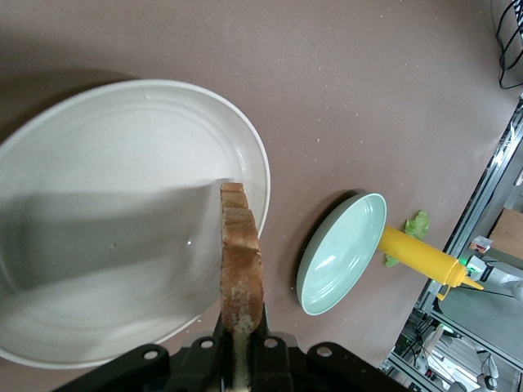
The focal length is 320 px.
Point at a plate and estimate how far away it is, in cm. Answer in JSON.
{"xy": [98, 229], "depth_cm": 19.3}
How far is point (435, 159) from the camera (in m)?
0.65
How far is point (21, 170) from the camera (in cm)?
14.5
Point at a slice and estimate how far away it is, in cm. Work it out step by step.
Location: (241, 261)
Opposite edges: (222, 258), (261, 258)
Size in pixels = 261 - 222 = 39 px
True size ≈ 1.6 cm
Distance from the camera = focal length * true size / size in pixels = 320 * 1.6 / 39 = 13.1 cm
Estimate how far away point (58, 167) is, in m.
0.16
